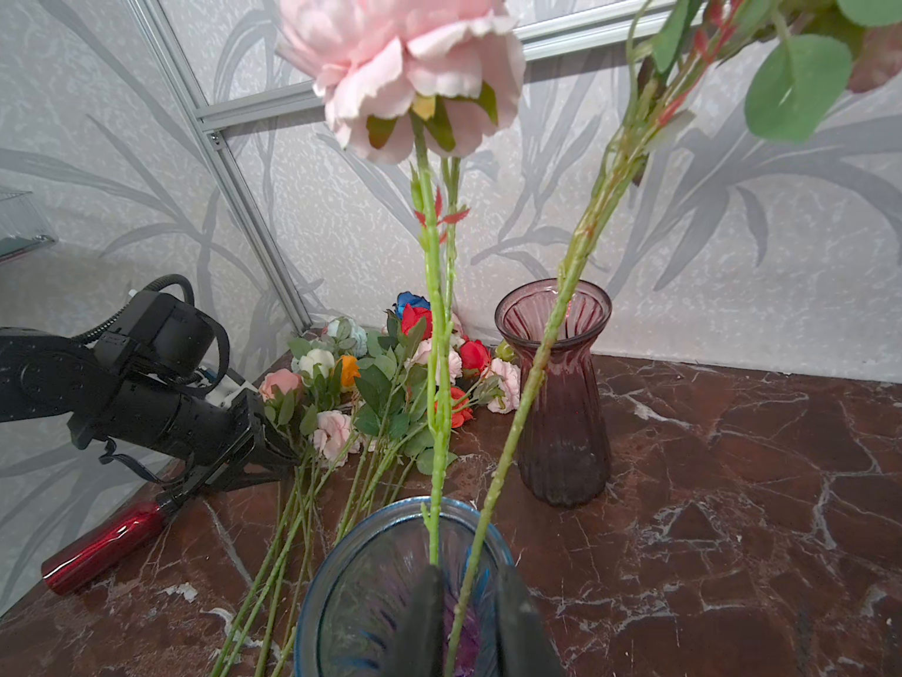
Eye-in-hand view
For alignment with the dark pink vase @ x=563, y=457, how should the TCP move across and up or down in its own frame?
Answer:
Right by 4.0 inches, then down by 6.7 inches
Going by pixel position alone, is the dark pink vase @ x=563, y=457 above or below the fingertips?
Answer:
Above
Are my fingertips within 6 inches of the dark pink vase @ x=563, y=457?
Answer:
No
